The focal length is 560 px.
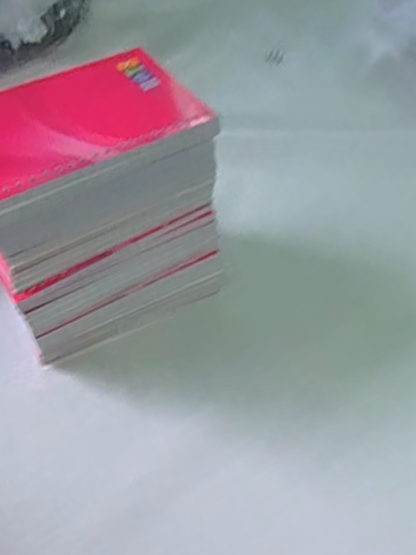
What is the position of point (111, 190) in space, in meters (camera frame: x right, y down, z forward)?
(-0.048, -0.043, 0.271)

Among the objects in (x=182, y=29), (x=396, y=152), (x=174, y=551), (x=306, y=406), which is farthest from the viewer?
(x=182, y=29)

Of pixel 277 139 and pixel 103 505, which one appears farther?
pixel 277 139

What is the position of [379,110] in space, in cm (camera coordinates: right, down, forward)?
(16.8, -16.3, 54.2)

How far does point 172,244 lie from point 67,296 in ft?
0.23

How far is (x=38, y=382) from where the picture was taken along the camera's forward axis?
1.136 feet

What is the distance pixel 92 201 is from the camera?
26.9cm

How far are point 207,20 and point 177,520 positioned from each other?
21.21 inches

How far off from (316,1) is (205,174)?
46.1 cm

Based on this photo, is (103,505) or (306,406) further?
(306,406)

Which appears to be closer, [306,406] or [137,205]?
[137,205]

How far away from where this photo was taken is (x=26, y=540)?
0.29m

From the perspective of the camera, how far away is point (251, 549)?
0.972ft

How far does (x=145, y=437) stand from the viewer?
0.32 m

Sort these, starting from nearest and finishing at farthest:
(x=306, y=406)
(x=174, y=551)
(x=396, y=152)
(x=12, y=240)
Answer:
(x=12, y=240) → (x=174, y=551) → (x=306, y=406) → (x=396, y=152)

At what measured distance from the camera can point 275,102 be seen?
535 mm

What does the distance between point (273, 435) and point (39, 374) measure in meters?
0.15

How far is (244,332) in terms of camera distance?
1.186 ft

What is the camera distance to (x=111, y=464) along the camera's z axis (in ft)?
1.03

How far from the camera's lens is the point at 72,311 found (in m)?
0.32

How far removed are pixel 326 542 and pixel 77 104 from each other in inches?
10.22

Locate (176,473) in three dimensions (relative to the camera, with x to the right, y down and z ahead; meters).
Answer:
(-0.018, 0.108, 0.313)

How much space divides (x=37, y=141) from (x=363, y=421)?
24.4 centimetres
